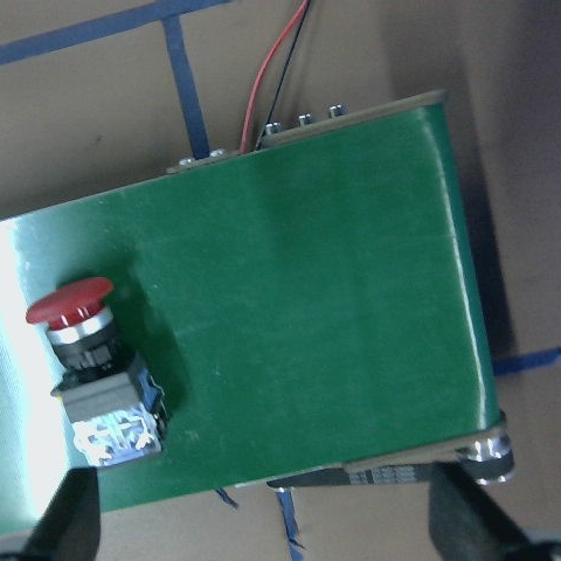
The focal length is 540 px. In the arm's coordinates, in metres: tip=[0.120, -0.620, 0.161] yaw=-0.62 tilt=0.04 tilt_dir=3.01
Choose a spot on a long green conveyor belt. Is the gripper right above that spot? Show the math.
Long green conveyor belt: at (295, 297)
Where the gripper would land: (254, 376)
Gap right in the image ≈ 0.019 m
Gap up in the image ≈ 0.037 m
Image right, in the arm's axes = (cos(yaw), sin(yaw)) = (cos(-0.62), sin(-0.62)) = (0.814, -0.581)
Image up, in the arm's axes = (-sin(yaw), cos(yaw)) = (0.581, 0.814)
Move = gap right · image right + gap up · image up = 0.019 · (0.814, -0.581) + 0.037 · (0.581, 0.814) = (0.037, 0.019) m
New position = tip + move = (0.120, -0.620) + (0.037, 0.019) = (0.157, -0.601) m
Distance to move = √(0.037² + 0.019²) = 0.042 m
Lined up (within 0.02 m)? 0.042 ≥ 0.02, so no
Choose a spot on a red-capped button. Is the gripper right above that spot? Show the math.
Red-capped button: at (74, 303)
Where the gripper would land: (254, 376)
Gap right in the image ≈ -0.076 m
Gap up in the image ≈ 0.040 m
Image right, in the arm's axes = (cos(yaw), sin(yaw)) = (cos(-0.62), sin(-0.62)) = (0.814, -0.581)
Image up, in the arm's axes = (-sin(yaw), cos(yaw)) = (0.581, 0.814)
Move = gap right · image right + gap up · image up = -0.076 · (0.814, -0.581) + 0.040 · (0.581, 0.814) = (-0.039, 0.077) m
New position = tip + move = (0.120, -0.620) + (-0.039, 0.077) = (0.081, -0.543) m
Distance to move = √((-0.039)² + 0.077²) = 0.086 m
Lined up (within 0.02 m)? 0.086 ≥ 0.02, so no
